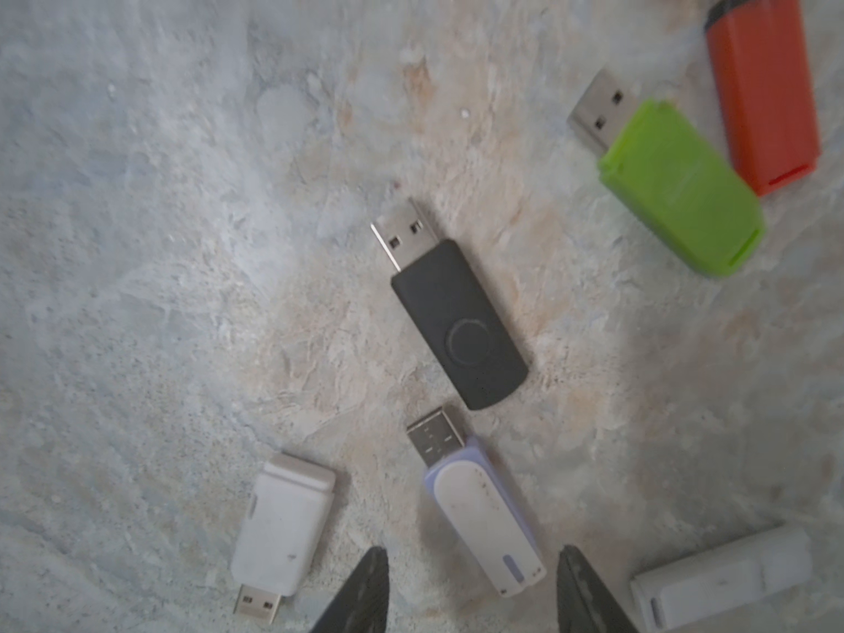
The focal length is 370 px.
Advance the TCP 0.04 metres along its approach direction: would it remain short of the rounded lavender-and-white usb drive seen at (484,510)?
(A) No (B) Yes
Answer:
(A) No
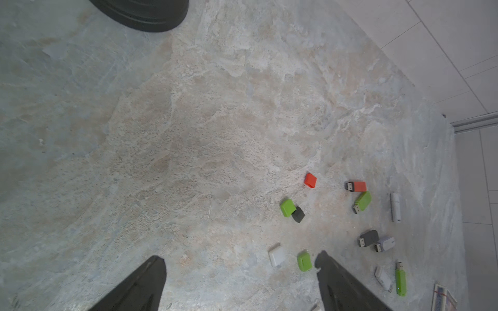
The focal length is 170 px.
Advance the TCP 0.04 metres along its approach direction: would it remain short of the green cover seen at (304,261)?
(A) Yes (B) No
Answer:
(A) Yes
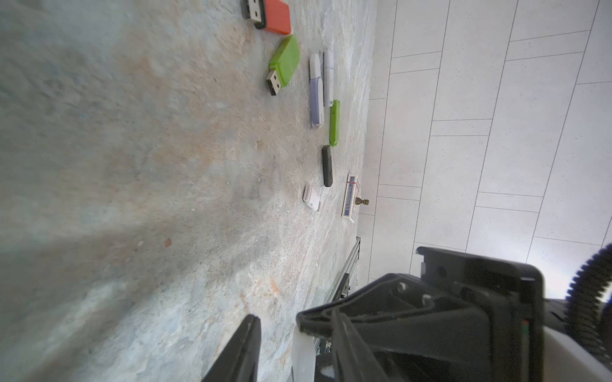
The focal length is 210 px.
Advance the TCP 0.3 metres along its approach direction: would it remain short of the white cap seen at (311,197)?
(A) Yes (B) No
Answer:
(B) No
